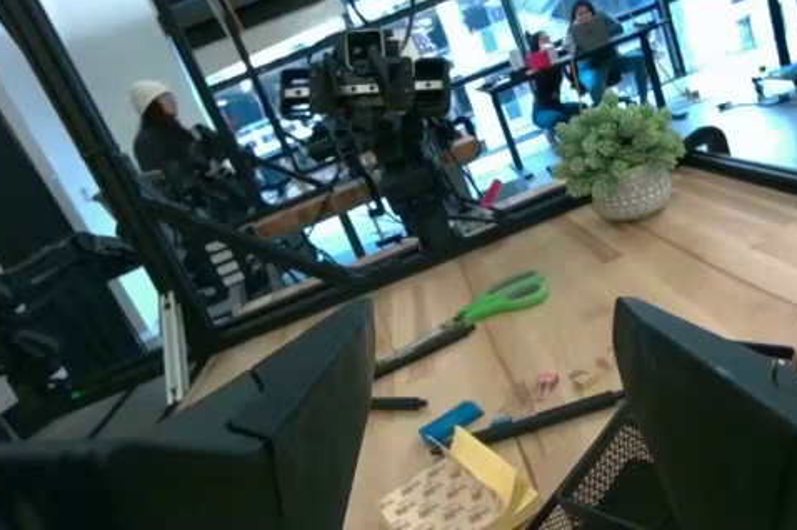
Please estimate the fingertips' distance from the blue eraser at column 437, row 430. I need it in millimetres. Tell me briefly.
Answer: Around 321 mm to the blue eraser at column 437, row 430.
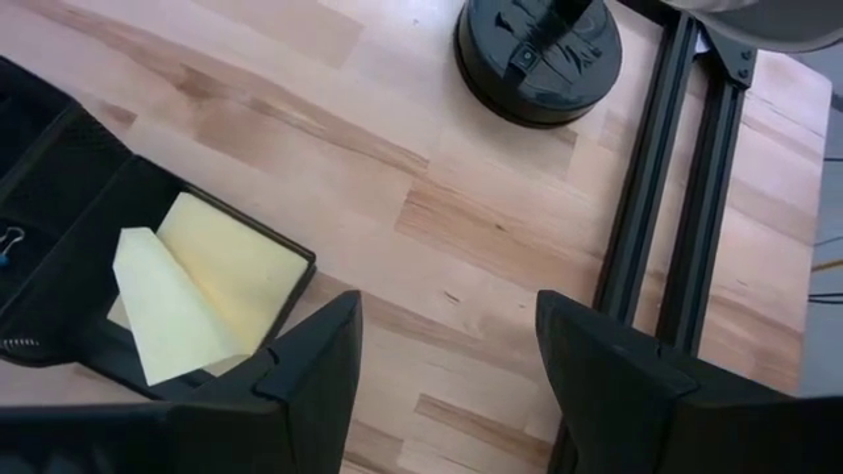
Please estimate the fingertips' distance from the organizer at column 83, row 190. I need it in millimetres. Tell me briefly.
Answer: Around 183 mm to the organizer.
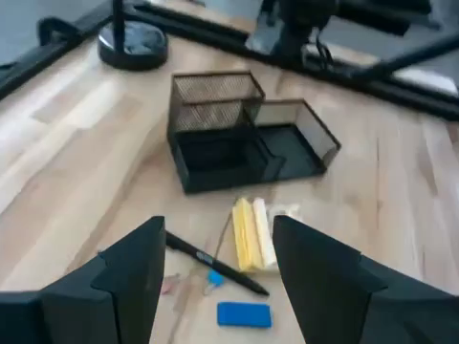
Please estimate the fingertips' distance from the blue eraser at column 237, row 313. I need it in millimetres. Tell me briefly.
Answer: Around 213 mm to the blue eraser at column 237, row 313.
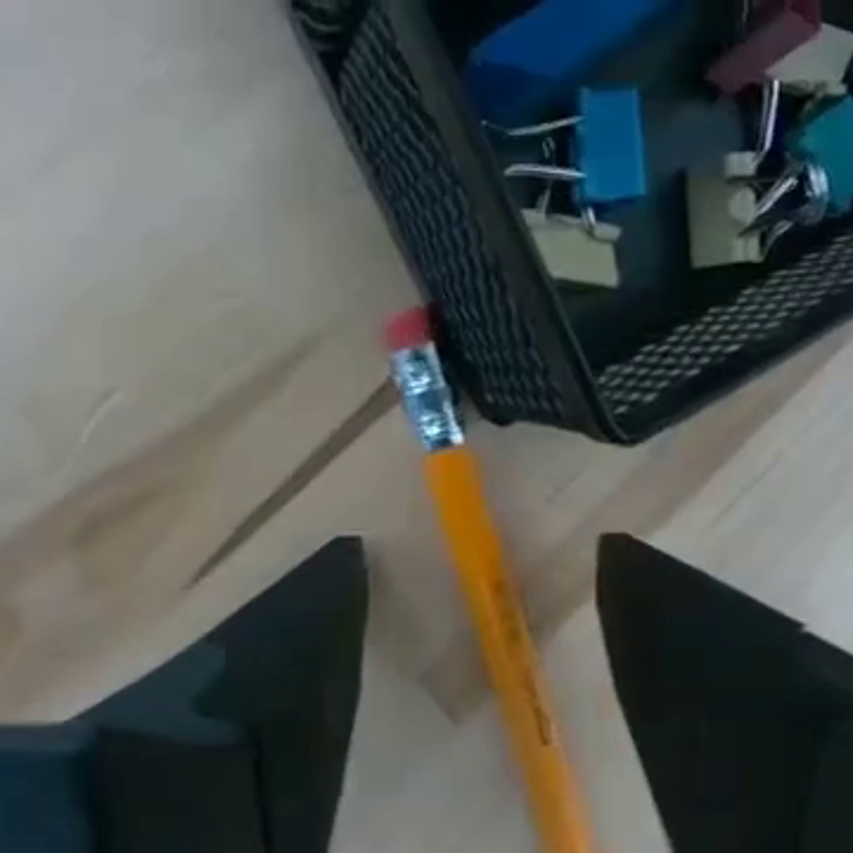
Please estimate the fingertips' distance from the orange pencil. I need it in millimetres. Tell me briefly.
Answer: Around 12 mm to the orange pencil.
